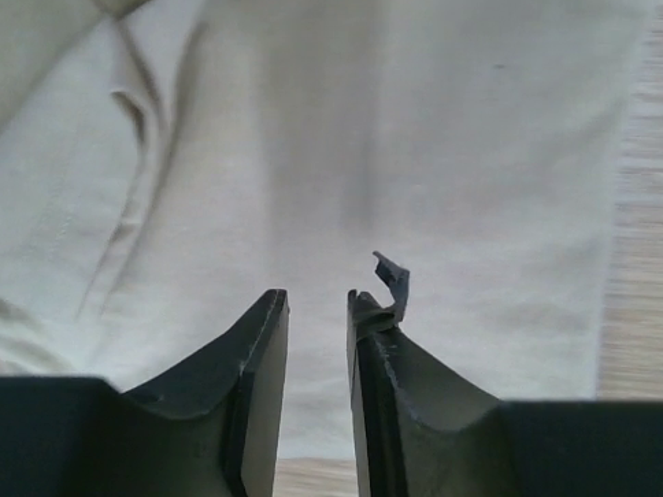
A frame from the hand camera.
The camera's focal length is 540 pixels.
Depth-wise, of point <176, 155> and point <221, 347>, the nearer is point <221, 347>.
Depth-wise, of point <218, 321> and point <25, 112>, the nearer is point <25, 112>.
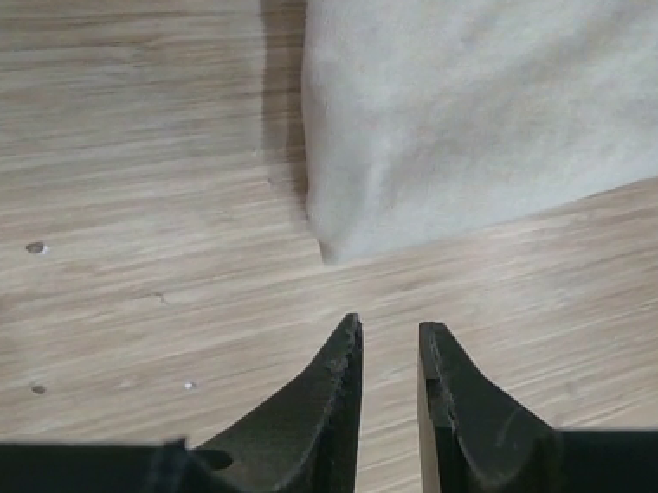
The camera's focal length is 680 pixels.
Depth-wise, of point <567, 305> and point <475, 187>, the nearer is point <475, 187>.
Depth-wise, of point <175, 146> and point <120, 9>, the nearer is point <120, 9>.
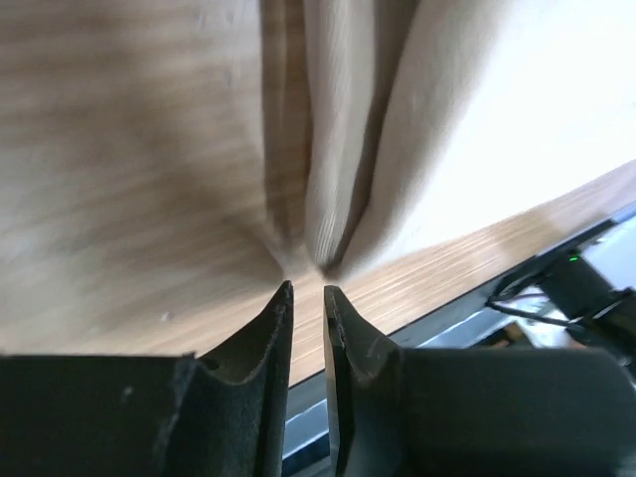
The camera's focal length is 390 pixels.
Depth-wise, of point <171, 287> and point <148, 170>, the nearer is point <148, 170>.
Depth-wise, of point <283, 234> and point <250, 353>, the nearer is point <250, 353>.
